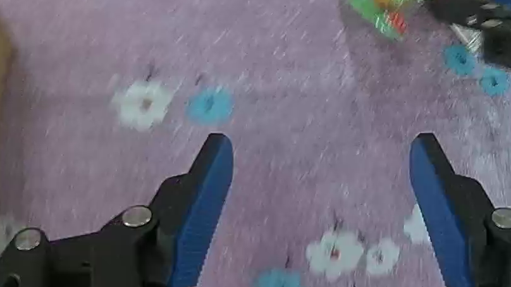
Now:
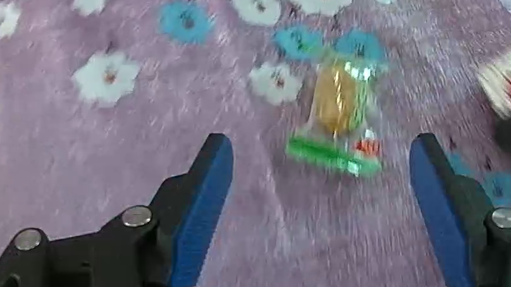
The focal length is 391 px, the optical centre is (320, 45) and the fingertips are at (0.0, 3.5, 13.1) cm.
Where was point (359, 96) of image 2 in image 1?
out of view
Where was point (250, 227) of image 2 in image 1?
[324, 64]
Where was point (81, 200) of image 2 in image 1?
[199, 35]
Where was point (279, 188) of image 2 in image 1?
[348, 41]
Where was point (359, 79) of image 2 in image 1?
out of view
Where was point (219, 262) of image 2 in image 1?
[301, 87]
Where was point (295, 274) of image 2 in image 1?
[354, 102]
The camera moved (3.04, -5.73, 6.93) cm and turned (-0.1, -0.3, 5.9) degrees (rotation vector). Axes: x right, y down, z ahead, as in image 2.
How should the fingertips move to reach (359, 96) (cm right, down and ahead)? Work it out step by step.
Match in image 1: out of view, so can't triangulate
Depth by eye ≈ 14.8 cm
Right of the camera = (x - centre x) × depth / focal length = (359 - 320) × 14.8 / 391 = 1.5 cm
Down from the camera = (y - centre y) × depth / focal length = (96 - 45) × 14.8 / 391 = 1.9 cm
Offset = (right, down, depth) - fingertips = (1.5, 1.9, 14.8) - (0.0, 3.5, 13.1) = (1.5, -1.6, 1.7) cm
Between the fingers? no
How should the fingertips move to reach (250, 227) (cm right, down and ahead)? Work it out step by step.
Match in image 1: (324, 64)
Lens distortion: too large to triangulate
Depth by eye ≈ 12.9 cm
Right of the camera ≈ -2.5 cm
Down from the camera ≈ 6.6 cm
Offset = (right, down, depth) - fingertips = (-2.5, 6.6, 12.9) - (0.0, 3.5, 13.1) = (-2.5, 3.1, -0.2) cm
Between the fingers? no
